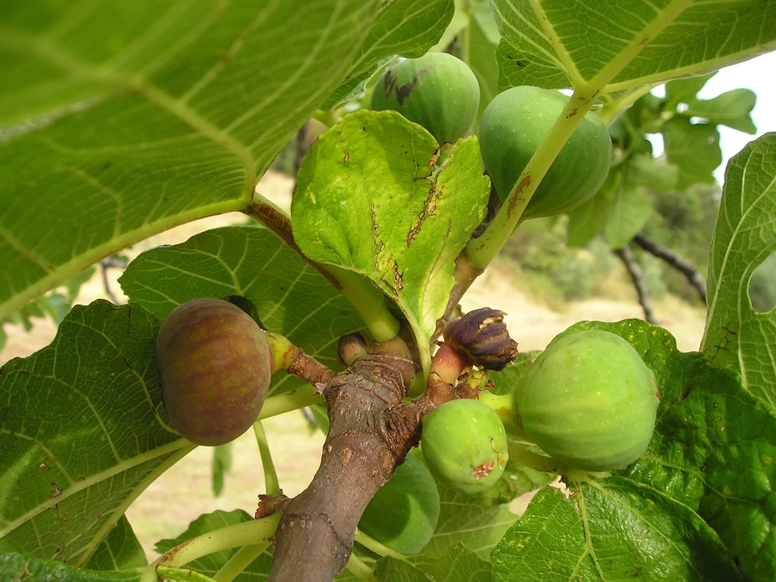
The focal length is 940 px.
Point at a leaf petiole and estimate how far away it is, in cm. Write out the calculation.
Location: (266, 460)
Opposite edges: (256, 421), (275, 493)
Size in the image = √((275 - 256)² + (493 - 421)²) = 74 px
True size ≈ 2.6 cm
Distance from the camera = focal length · true size / size in the image = 940 · 2.6 / 74 = 33.0 cm
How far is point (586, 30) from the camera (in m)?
0.253
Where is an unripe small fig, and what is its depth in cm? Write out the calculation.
Location: (212, 370)
Opposite edges: (207, 299), (218, 443)
Size in the image = √((218 - 207)² + (443 - 299)²) = 144 px
True size ≈ 3.8 cm
Distance from the camera = focal length · true size / size in the image = 940 · 3.8 / 144 = 24.8 cm
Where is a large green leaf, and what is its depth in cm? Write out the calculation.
Location: (390, 208)
Opposite edges: (331, 129), (448, 294)
Size in the image = √((448 - 331)² + (294 - 129)²) = 202 px
True size ≈ 5.4 cm
Distance from the camera = focal length · true size / size in the image = 940 · 5.4 / 202 = 25.1 cm
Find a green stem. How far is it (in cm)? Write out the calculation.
Location: (528, 180)
Opposite edges: (474, 265), (589, 88)
Size in the image = √((589 - 474)² + (265 - 88)²) = 211 px
True size ≈ 6.0 cm
Distance from the camera = focal length · true size / size in the image = 940 · 6.0 / 211 = 26.7 cm
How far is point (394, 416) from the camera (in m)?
0.246
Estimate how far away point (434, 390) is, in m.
0.258
